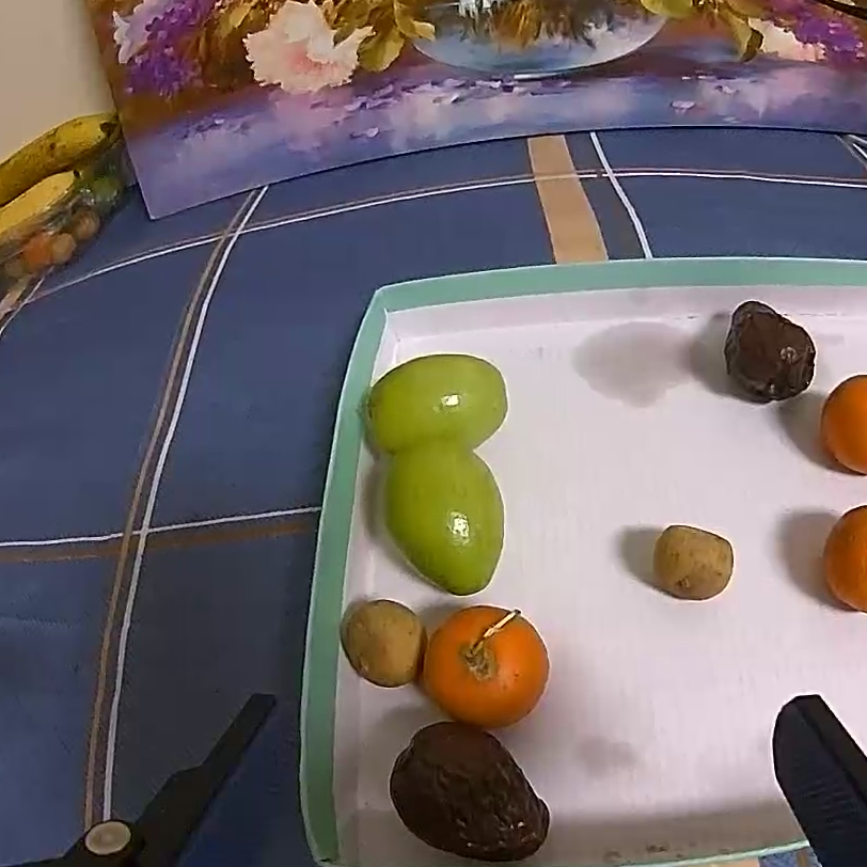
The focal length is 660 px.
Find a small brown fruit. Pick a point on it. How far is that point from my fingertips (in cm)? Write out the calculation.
Where the fingertips would meet: at (537, 704), depth ≈ 12.9 cm
Small brown fruit: at (381, 642), depth ≈ 19.1 cm
Ahead = object depth − fingertip depth = 19.1 − 12.9 = 6.2 cm
Right of the fingertips ≈ -4.6 cm
Down from the fingertips ≈ -0.1 cm
Total distance = √(ahead² + right² + down²) = √(6.2² + (-4.6)² + (-0.1)²) = 7.7 cm
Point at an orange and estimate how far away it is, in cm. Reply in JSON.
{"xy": [485, 665], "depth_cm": 17.5}
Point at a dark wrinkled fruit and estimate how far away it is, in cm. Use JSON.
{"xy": [468, 792], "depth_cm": 15.9}
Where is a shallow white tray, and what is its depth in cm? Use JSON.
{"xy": [749, 458], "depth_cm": 24.0}
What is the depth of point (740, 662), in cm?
19.8
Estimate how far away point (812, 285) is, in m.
0.272
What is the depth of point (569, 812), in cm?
17.9
